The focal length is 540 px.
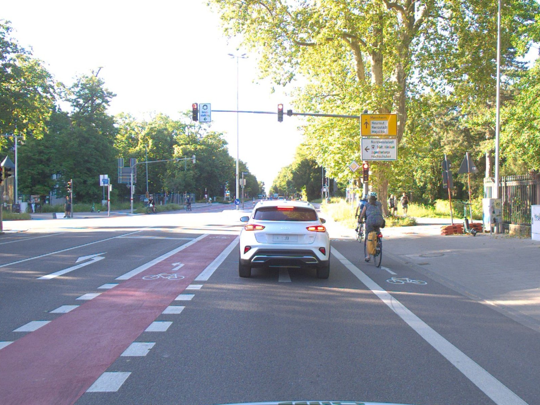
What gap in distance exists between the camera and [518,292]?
29.8 ft

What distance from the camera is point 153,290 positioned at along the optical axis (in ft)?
30.2

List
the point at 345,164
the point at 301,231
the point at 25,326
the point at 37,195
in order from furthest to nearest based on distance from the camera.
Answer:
the point at 37,195 > the point at 345,164 > the point at 301,231 > the point at 25,326

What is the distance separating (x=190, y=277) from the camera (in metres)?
10.7

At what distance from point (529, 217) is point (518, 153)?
3.03 m

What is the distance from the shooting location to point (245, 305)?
7.92 m

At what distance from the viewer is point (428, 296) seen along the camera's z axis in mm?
9044

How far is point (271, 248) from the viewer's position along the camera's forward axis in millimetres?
10265

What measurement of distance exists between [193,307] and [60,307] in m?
1.85

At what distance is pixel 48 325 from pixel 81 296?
2.01 meters

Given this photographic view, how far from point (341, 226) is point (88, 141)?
46.3m

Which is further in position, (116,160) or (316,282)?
(116,160)

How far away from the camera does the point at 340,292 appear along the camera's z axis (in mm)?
9135

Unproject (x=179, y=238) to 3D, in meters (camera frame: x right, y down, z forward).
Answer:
(-3.40, 1.30, 20.62)

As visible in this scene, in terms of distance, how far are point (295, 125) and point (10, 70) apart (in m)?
14.3

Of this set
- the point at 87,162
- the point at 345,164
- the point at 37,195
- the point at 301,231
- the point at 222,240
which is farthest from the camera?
the point at 87,162

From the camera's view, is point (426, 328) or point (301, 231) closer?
point (426, 328)

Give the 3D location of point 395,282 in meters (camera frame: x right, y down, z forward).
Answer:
(2.42, 1.48, 10.41)

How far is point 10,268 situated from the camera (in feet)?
39.1

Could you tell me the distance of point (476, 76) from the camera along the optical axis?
27301 mm

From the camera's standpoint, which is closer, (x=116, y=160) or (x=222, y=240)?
(x=222, y=240)

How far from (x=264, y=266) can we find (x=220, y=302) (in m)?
2.68

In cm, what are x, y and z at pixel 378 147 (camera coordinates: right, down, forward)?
(526, -253, 2628)
